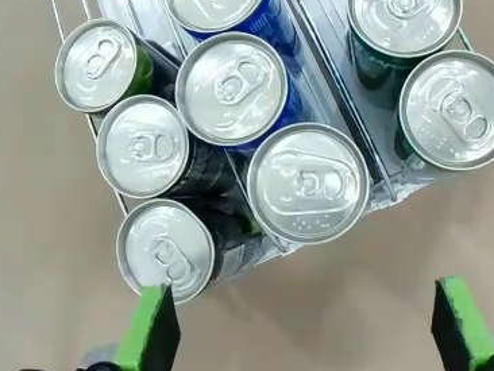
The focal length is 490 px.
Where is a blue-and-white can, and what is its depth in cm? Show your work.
Pixel: (236, 91)
Edge pixels: (183, 120), (284, 65)
Size in pixels = sqrt((284 - 183)^2 + (120 - 65)^2) = 115 px
Physical size ≈ 5.2 cm
Distance = focal length * physical size / size in pixels = 490 * 5.2 / 115 = 22.2 cm
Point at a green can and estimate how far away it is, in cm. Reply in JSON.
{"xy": [404, 7], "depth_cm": 20.7}
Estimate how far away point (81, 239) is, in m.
0.36
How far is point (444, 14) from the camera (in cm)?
20.7
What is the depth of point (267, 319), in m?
0.34
